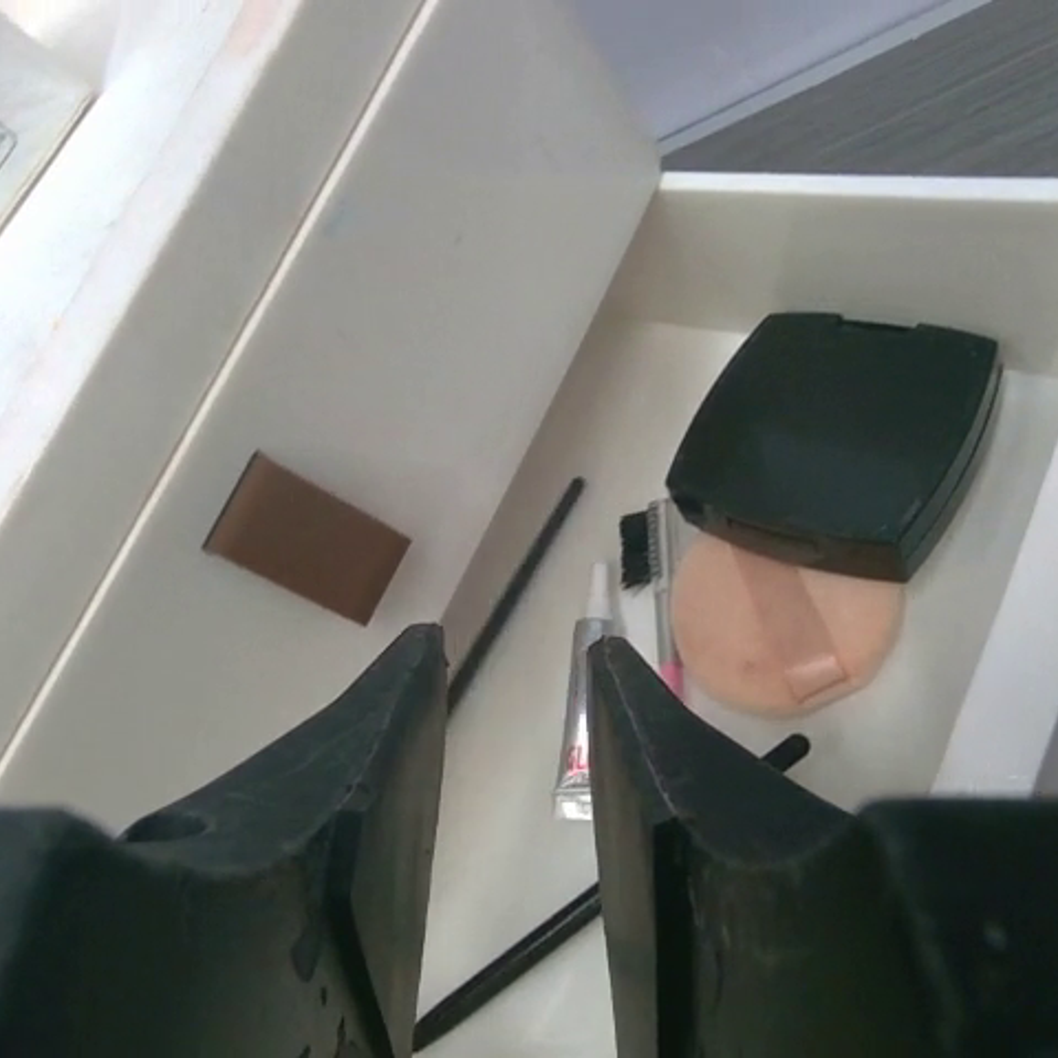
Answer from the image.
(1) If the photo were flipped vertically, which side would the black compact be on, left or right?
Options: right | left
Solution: right
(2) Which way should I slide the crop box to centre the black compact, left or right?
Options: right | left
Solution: right
